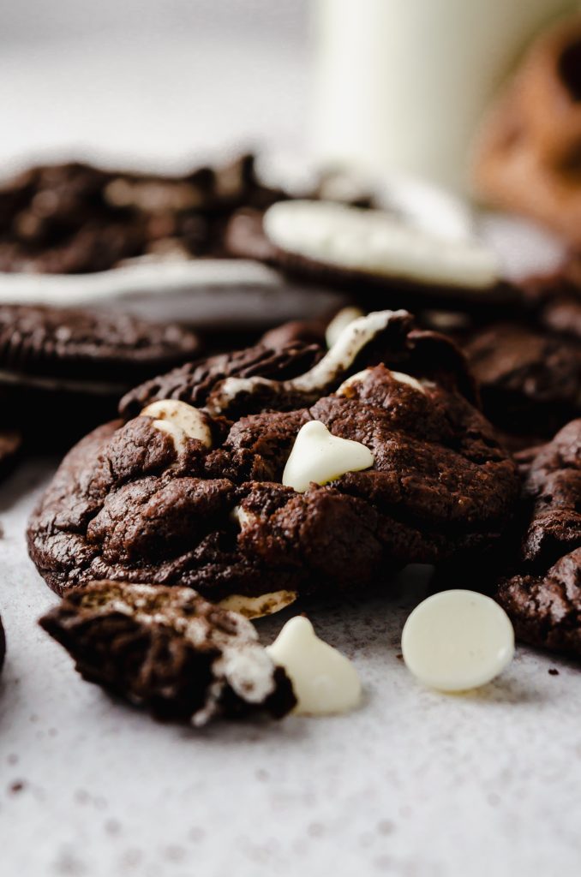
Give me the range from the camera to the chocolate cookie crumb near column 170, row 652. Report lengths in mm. Approx. 136 mm.
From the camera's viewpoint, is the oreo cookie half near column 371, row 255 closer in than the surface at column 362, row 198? Yes.
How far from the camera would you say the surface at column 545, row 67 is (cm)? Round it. Approx. 28 cm.
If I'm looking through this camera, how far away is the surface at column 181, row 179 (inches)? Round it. Approx. 10 in.
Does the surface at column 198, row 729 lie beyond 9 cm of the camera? Yes.
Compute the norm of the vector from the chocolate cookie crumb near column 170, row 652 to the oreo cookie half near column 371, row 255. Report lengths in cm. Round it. Approx. 9 cm.
